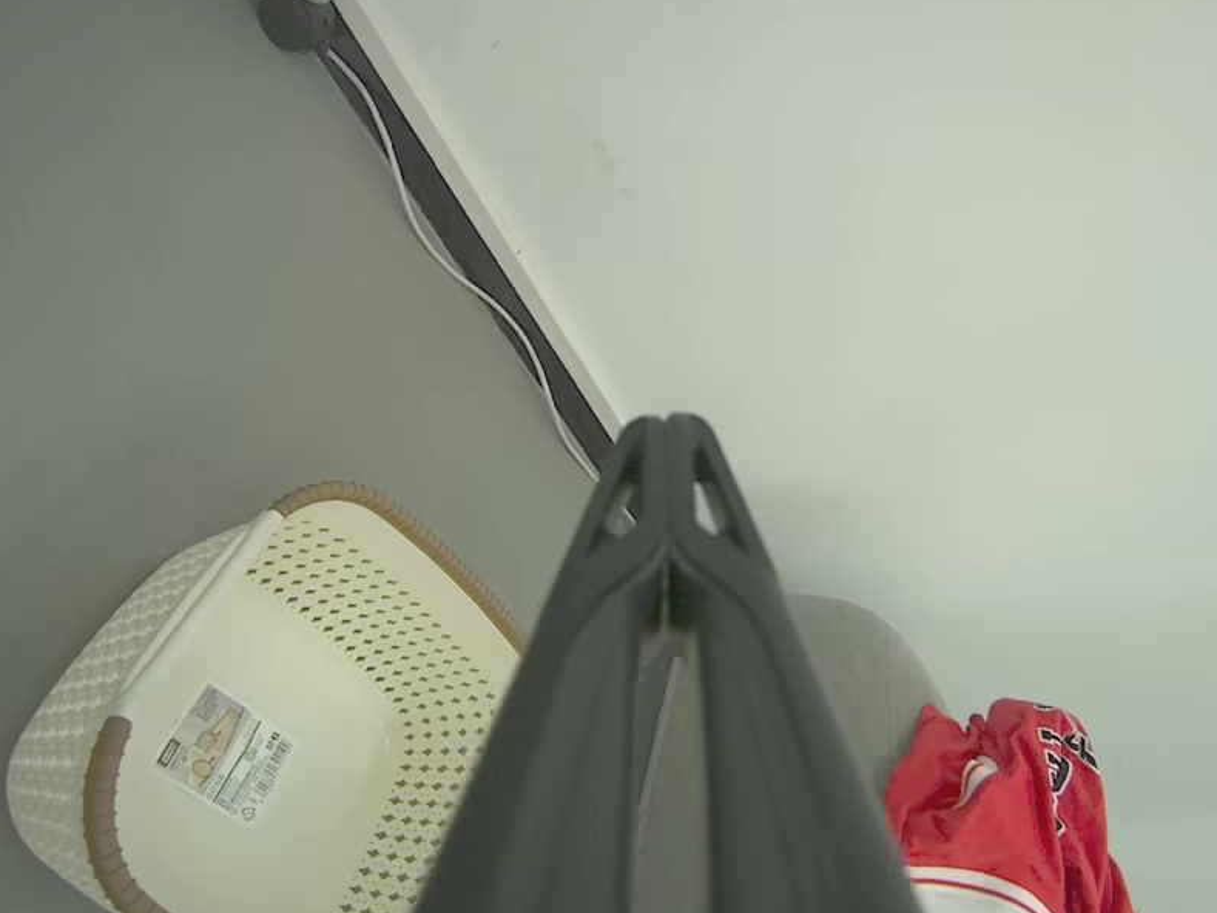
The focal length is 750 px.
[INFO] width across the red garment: 0.160 metres
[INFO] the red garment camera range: 0.534 metres
